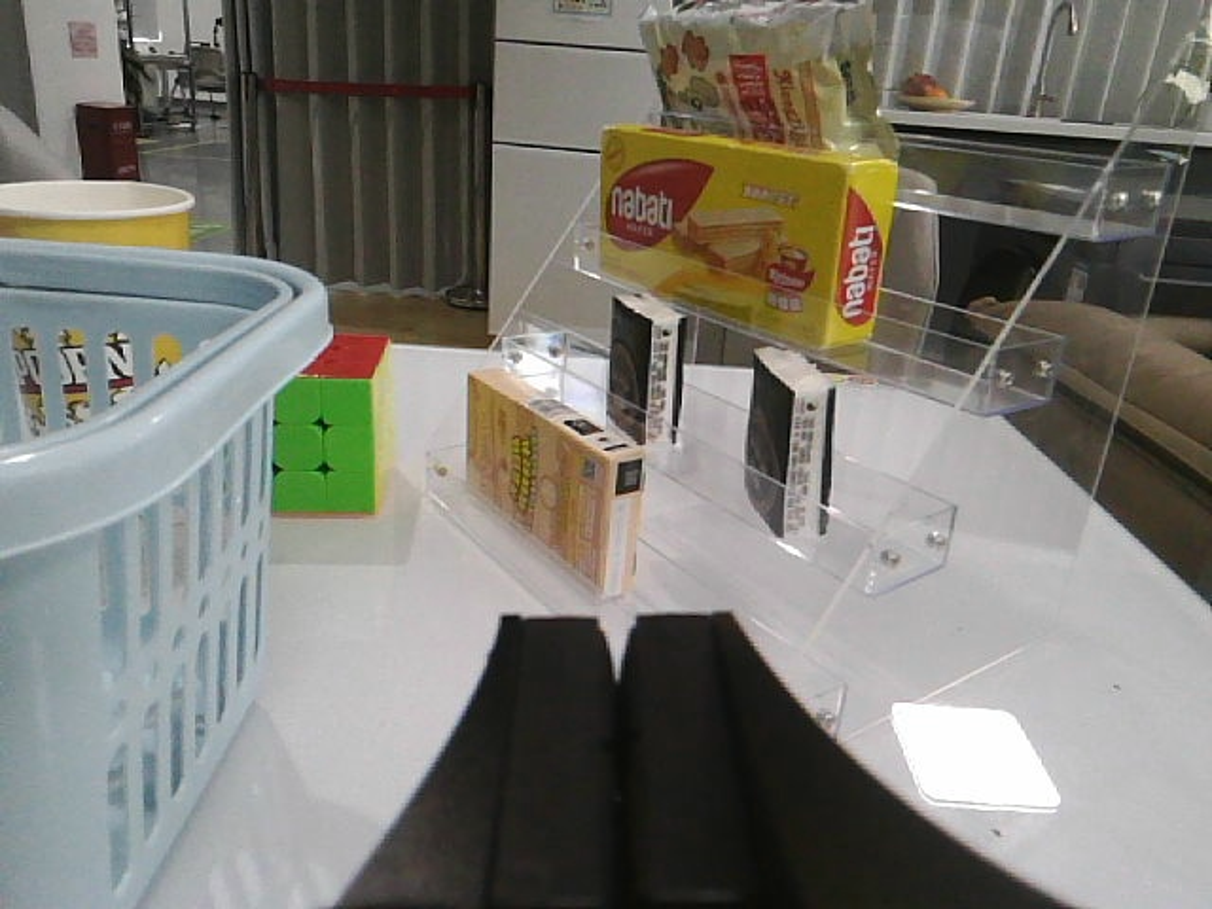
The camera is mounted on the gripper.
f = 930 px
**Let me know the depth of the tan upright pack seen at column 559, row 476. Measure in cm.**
51.0 centimetres or so.

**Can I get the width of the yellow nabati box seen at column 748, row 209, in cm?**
The yellow nabati box seen at column 748, row 209: about 9.1 centimetres.

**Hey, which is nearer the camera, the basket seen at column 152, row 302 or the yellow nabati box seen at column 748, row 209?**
Should be the basket.

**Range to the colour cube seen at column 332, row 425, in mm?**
Looks like 553 millimetres.

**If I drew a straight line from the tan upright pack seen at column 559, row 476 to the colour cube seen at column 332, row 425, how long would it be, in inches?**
That's roughly 5.7 inches.

